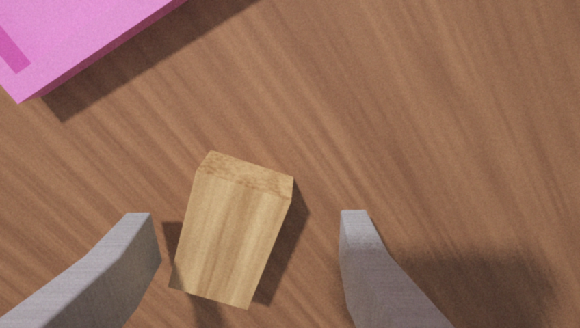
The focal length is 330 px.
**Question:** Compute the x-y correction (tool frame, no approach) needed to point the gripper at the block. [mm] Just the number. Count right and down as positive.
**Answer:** -5, -6

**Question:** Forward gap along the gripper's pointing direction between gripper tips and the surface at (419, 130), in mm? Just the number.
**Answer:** 10

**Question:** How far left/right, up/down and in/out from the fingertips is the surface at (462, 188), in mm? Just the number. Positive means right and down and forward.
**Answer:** 72, -14, 9

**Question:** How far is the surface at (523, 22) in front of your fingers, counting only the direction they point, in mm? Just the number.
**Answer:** 9

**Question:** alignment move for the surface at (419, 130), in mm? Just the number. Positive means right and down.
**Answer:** 55, -35

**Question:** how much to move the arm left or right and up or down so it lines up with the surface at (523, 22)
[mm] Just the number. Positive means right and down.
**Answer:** 77, -66

